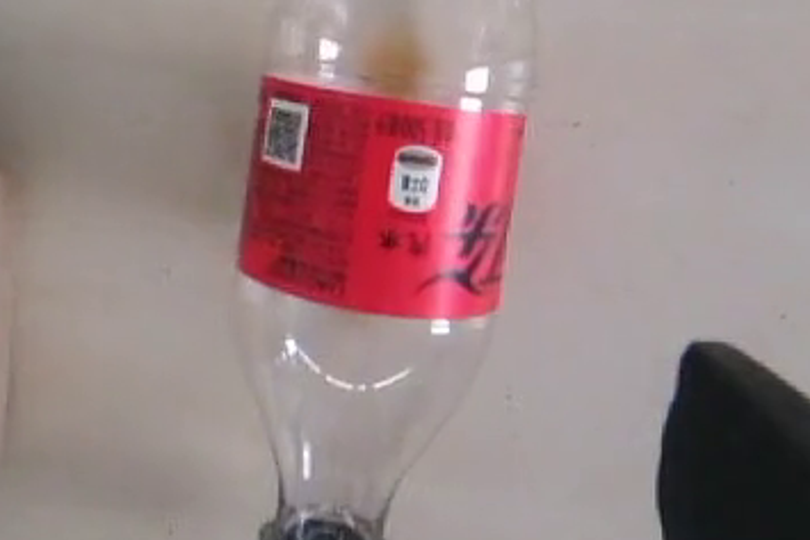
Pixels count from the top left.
**need width of the red-label bottle
I need it in m. Roughly is fine. Reply in plain English.**
Somewhere near 0.06 metres.

